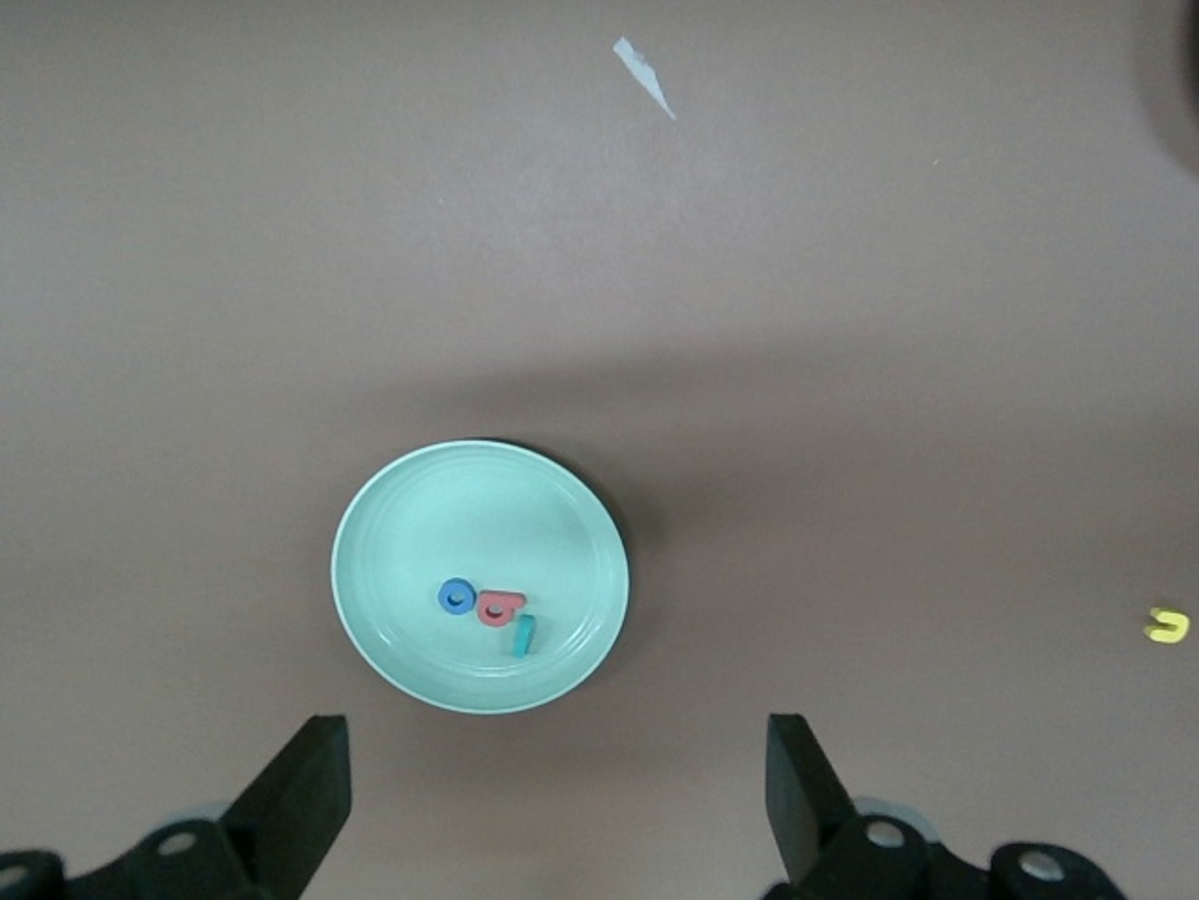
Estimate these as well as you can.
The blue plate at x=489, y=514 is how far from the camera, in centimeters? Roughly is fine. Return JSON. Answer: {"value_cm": 50}
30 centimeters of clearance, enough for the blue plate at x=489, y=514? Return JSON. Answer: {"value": true}
